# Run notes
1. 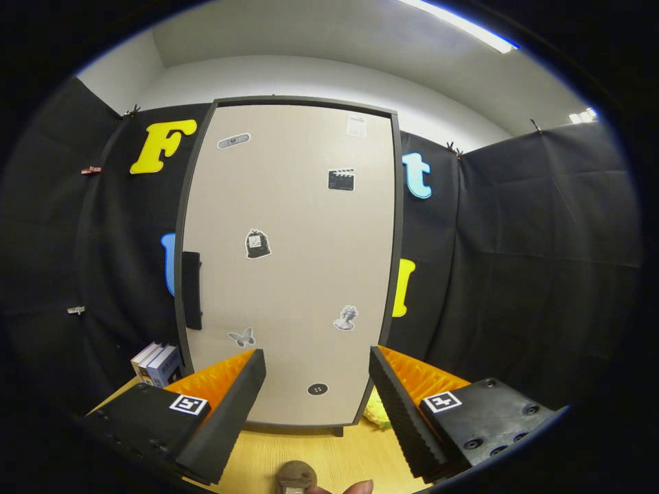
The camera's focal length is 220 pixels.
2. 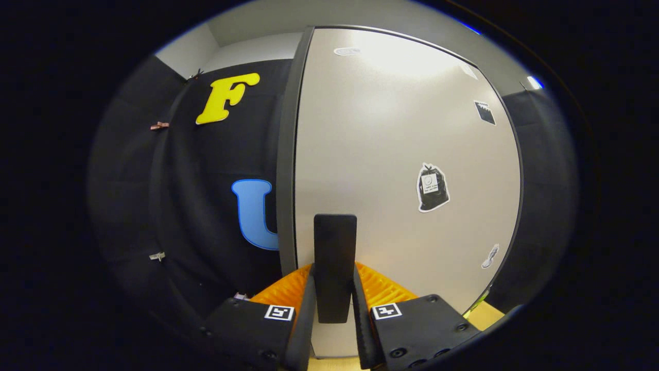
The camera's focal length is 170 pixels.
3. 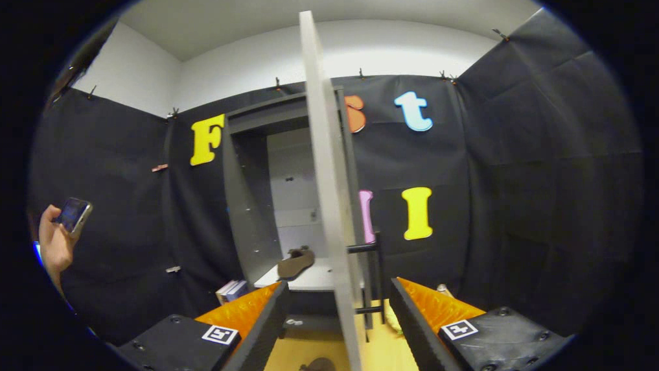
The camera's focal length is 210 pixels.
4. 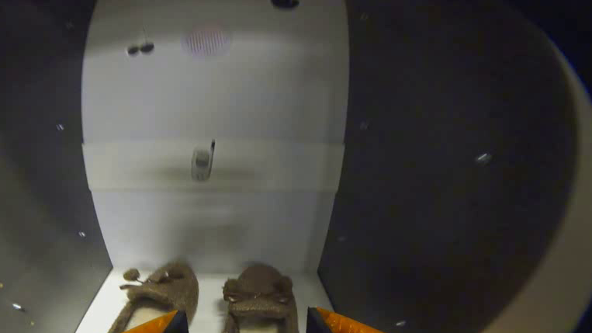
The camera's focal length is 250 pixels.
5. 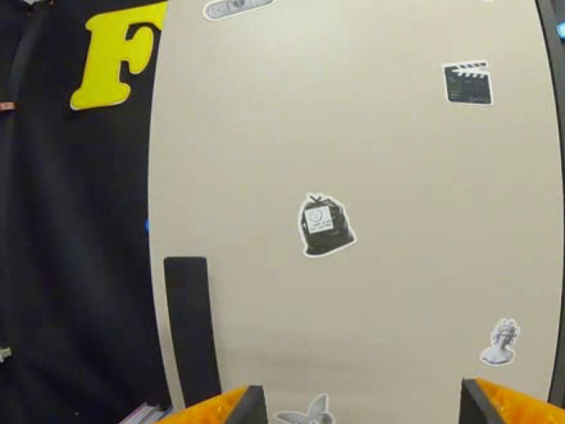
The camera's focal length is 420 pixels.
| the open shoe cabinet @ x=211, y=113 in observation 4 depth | 271 mm |
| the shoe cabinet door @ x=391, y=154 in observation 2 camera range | 144 mm |
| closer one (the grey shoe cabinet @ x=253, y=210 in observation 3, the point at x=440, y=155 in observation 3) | the grey shoe cabinet @ x=253, y=210 in observation 3 |
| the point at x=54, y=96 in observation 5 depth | 856 mm |
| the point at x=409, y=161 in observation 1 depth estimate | 1025 mm |
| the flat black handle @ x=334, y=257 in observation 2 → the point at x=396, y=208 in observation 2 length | 77 mm |
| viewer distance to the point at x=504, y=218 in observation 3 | 798 mm |
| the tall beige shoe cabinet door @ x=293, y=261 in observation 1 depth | 349 mm |
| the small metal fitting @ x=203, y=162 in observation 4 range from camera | 285 mm |
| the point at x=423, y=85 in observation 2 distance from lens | 146 mm |
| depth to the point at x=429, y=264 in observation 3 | 1059 mm |
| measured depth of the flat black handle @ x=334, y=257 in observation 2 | 108 mm |
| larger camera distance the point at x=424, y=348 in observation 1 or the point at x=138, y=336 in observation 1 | the point at x=424, y=348 in observation 1 |
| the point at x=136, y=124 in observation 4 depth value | 252 mm |
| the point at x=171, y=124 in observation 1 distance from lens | 666 mm |
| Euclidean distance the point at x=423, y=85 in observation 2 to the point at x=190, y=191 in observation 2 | 776 mm |
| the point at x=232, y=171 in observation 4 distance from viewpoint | 296 mm |
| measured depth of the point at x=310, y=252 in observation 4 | 355 mm |
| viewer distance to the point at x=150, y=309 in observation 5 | 796 mm |
